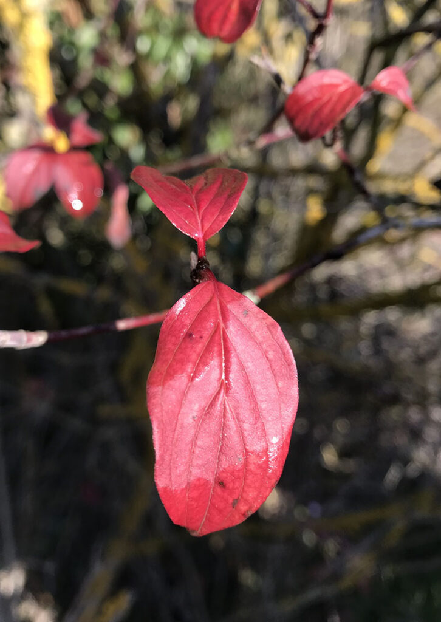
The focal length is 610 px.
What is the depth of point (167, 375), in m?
0.147
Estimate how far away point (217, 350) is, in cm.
15.2
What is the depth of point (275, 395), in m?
0.151
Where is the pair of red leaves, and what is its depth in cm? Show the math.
Pixel: (216, 376)
Opposite edges: (201, 177), (226, 525)
Apparent size = √((226 − 201)² + (525 − 177)²) = 349 px
Actual size ≈ 8.5 cm
Depth = focal length × actual size ÷ apparent size = 610 × 8.5 ÷ 349 = 14.9 cm
